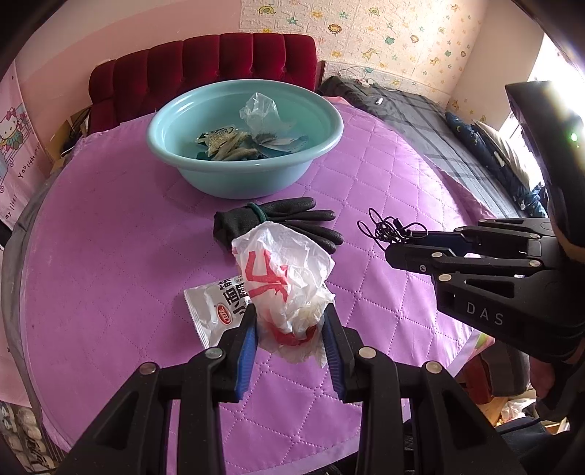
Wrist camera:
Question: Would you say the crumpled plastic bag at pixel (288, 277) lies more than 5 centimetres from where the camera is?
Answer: yep

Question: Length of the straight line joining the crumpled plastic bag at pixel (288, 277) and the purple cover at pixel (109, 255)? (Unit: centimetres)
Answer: 27.2 centimetres

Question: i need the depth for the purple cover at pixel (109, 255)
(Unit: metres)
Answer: 0.229 metres

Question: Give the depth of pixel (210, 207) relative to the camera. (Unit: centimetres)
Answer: 28.8 centimetres

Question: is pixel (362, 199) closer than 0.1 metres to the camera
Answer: nope

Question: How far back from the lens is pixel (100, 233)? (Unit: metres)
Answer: 0.240 metres

